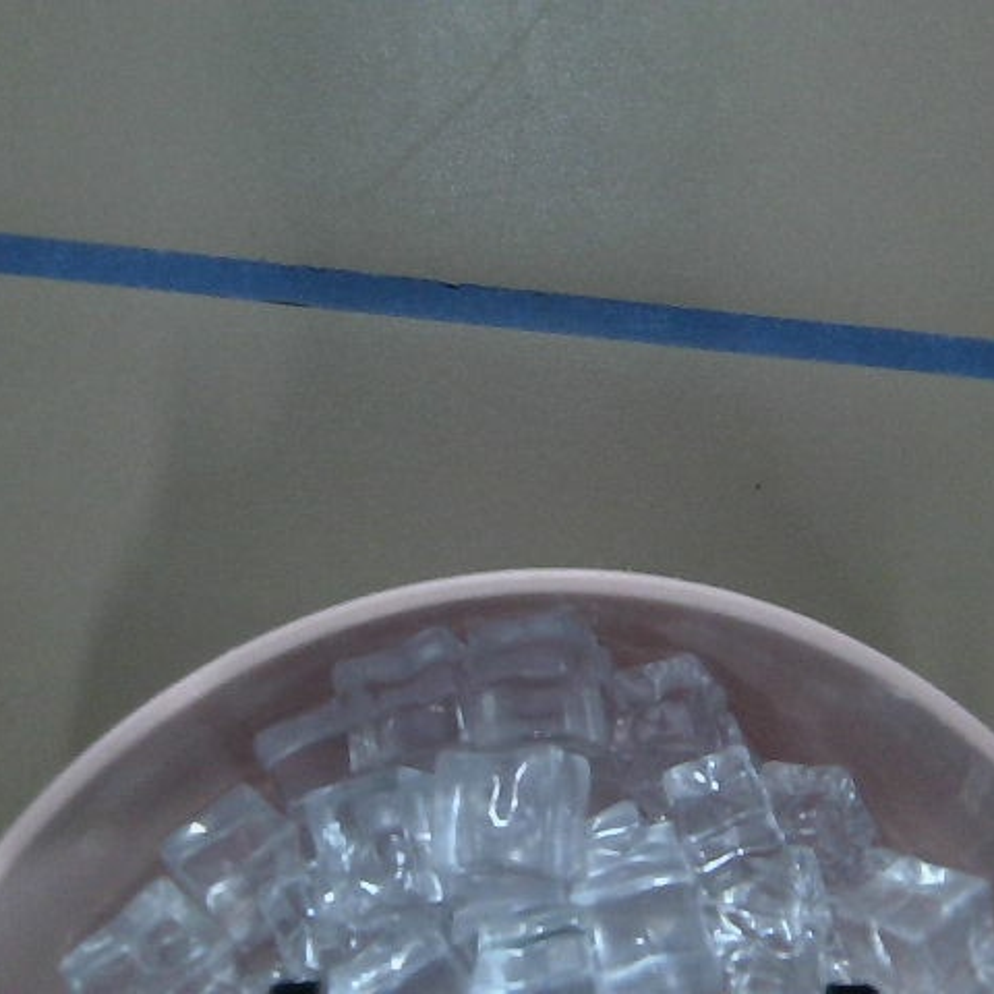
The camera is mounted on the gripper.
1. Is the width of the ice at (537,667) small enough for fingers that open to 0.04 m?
yes
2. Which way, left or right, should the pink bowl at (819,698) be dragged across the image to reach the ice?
left
